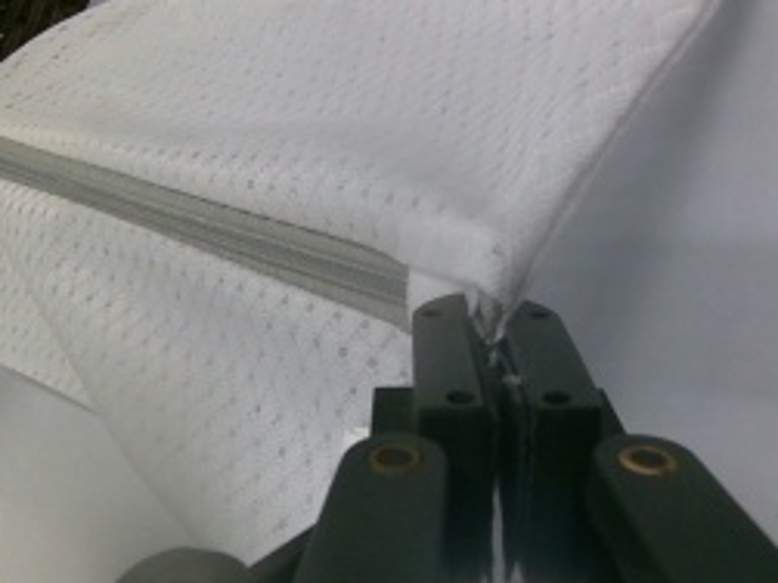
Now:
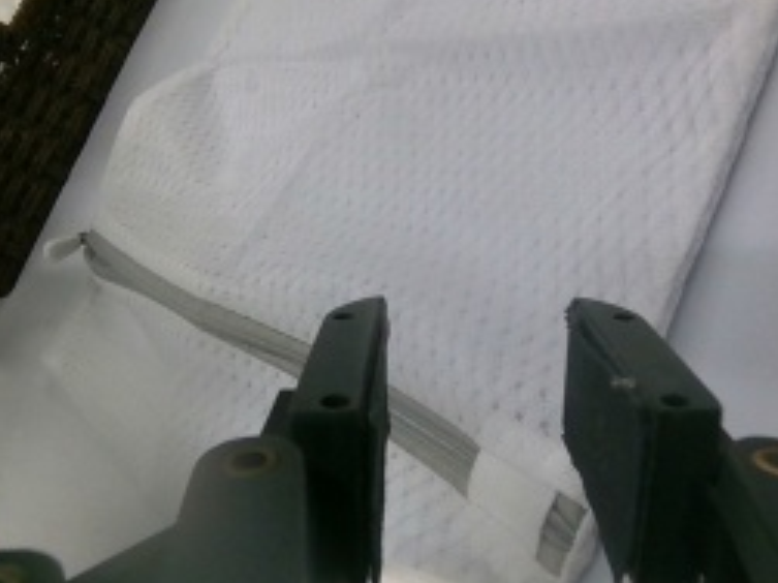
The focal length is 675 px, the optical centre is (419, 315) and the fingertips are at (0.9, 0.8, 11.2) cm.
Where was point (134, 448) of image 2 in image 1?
[95, 399]
